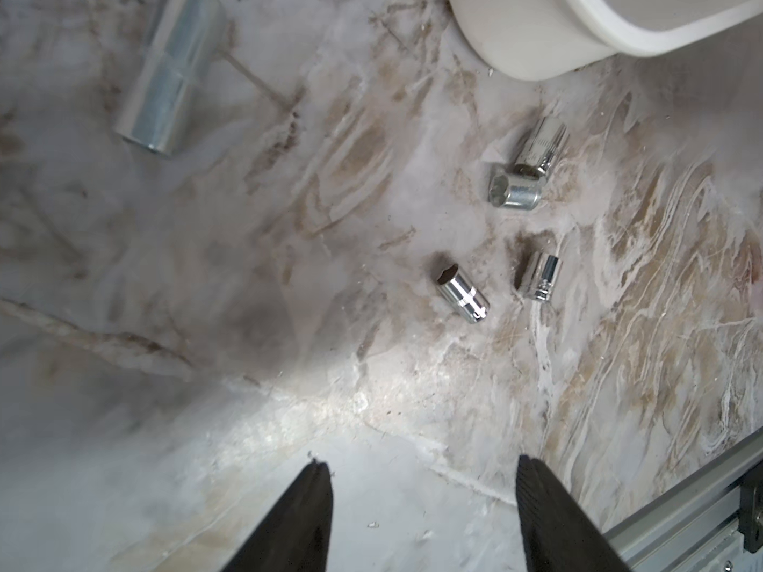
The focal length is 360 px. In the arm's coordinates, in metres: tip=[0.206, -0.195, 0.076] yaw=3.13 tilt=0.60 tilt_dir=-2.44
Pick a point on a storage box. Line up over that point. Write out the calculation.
Storage box: at (531, 23)
Spot straight below the gripper: (354, 388)
Error right in the picture ≈ 0.050 m
Error up in the picture ≈ 0.127 m
Picture right, in the arm's axes = (cos(yaw), sin(yaw)) = (cos(3.13), sin(3.13)) = (-1.000, 0.012)
Picture up, in the arm's axes = (-sin(yaw), cos(yaw)) = (-0.012, -1.000)
Move = error right × picture right + error up × picture up = 0.050 × (-1.000, 0.012) + 0.127 × (-0.012, -1.000) = (-0.052, -0.126) m
Target = tip + move = (0.206, -0.195) + (-0.052, -0.126) = (0.154, -0.321) m
Length of the move = √((-0.052)² + (-0.126)²) = 0.136 m
Lined up before moving (within 0.02 m)? 0.136 ≥ 0.02, so no
